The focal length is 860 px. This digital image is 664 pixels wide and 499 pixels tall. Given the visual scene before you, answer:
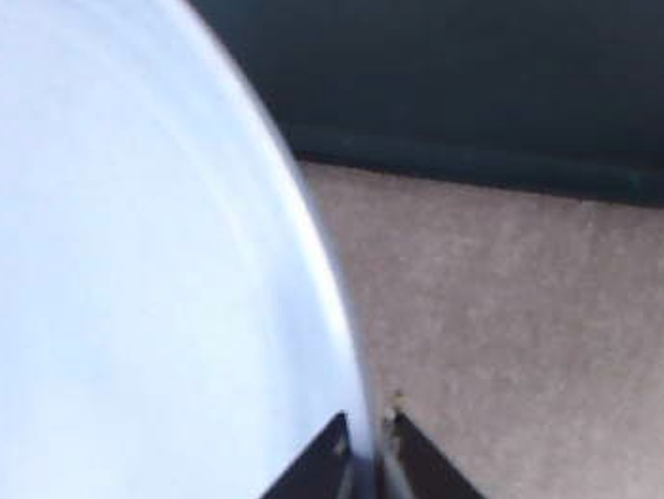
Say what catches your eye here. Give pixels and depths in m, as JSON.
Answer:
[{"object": "blue plate", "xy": [12, 235], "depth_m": 0.176}]

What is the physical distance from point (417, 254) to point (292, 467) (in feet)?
0.72

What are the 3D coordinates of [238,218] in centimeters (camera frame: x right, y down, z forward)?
(-1.6, -0.5, 15.0)

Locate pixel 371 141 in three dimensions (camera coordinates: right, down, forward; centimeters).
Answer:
(1.6, -4.2, 33.3)

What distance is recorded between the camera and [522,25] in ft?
1.07

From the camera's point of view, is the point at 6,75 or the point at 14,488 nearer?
the point at 6,75

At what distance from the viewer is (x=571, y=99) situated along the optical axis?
1.031 feet

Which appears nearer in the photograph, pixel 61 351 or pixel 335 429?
pixel 335 429

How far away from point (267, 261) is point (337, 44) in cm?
21.6

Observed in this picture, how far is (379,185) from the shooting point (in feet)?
1.09

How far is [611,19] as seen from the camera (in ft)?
1.04

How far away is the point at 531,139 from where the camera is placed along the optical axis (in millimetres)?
316

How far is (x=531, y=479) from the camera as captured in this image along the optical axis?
29.3 centimetres

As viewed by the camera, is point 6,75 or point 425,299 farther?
point 425,299

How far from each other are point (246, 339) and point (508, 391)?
6.64 inches

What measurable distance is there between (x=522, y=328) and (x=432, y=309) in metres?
0.03

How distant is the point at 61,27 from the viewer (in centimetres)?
15.3

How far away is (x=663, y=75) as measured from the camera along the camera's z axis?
30.6 cm
